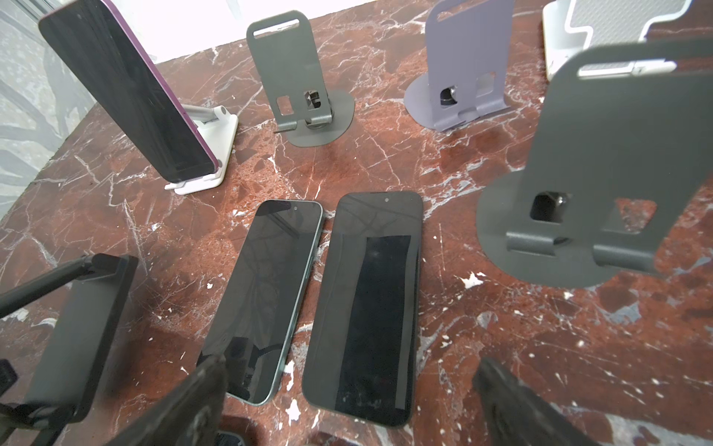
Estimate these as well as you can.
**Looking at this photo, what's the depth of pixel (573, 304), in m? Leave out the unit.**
0.147

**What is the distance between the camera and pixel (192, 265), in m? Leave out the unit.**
0.247

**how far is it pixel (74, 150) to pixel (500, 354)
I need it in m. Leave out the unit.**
0.689

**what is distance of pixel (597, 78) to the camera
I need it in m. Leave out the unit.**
0.092

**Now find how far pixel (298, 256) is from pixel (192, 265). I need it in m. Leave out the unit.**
0.119

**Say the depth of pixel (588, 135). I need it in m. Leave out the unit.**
0.101

